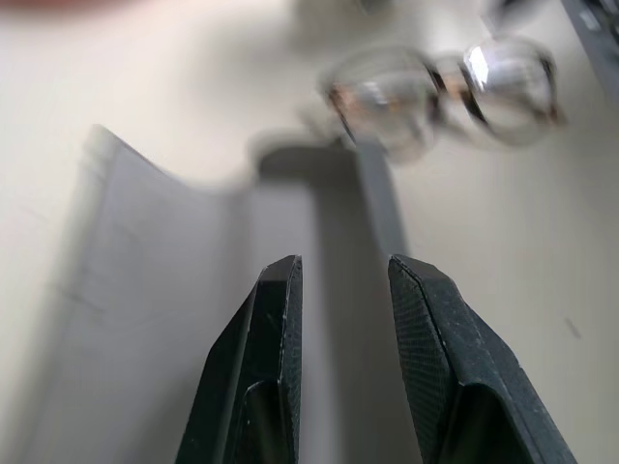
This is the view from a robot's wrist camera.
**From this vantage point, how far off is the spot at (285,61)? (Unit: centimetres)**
That's 22.4 cm.

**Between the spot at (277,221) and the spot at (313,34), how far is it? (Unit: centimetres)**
Best guess: 14.2 cm.

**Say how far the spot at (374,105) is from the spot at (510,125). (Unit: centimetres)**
About 7.0 cm, straight-line.

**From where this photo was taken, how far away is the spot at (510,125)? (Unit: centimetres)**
Approximately 19.6 cm.

